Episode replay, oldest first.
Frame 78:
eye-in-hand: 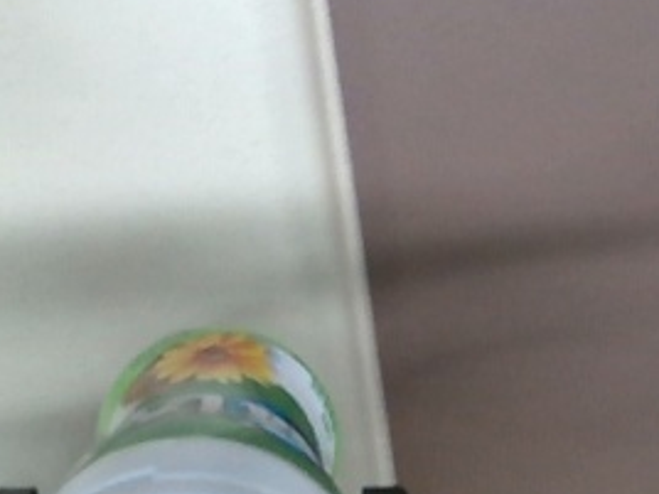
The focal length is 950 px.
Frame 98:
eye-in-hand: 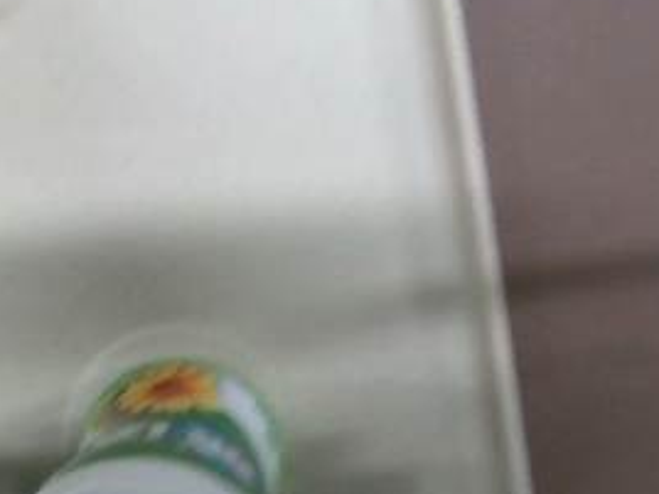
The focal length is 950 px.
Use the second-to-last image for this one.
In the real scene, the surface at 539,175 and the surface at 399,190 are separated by four centimetres, point to point.
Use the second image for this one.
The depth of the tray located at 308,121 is twenty-three centimetres.
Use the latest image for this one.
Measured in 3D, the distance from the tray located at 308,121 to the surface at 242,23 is three centimetres.
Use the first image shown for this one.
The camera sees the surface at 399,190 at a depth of twenty-nine centimetres.
